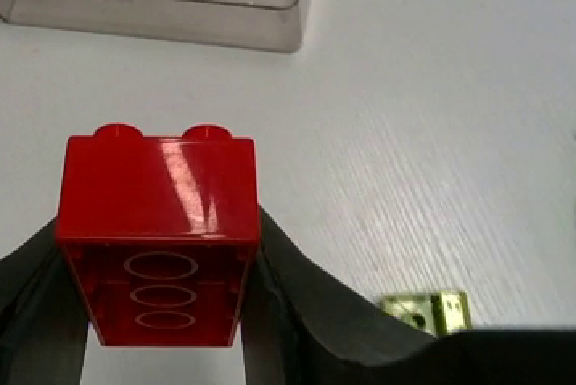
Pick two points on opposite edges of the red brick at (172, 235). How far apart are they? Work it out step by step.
Actual span ≈ 3.1 cm
Opposite edges: (57, 235), (259, 235)
Apparent span = 259 - 57 = 202 px
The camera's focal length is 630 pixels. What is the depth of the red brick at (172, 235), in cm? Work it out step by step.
Depth = focal length * actual span / apparent span = 630 * 3.1 / 202 = 9.7 cm
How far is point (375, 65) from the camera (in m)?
0.410
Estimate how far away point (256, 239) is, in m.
0.096
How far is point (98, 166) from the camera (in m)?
0.102
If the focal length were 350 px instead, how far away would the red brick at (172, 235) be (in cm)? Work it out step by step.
Depth = focal length * actual span / apparent span = 350 * 3.1 / 202 = 5.4 cm
